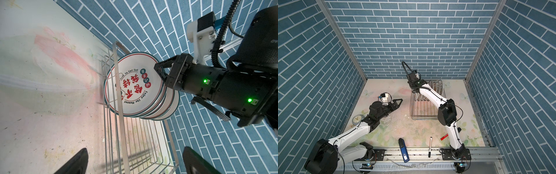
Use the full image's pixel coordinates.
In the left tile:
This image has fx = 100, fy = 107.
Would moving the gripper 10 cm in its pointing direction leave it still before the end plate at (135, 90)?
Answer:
yep
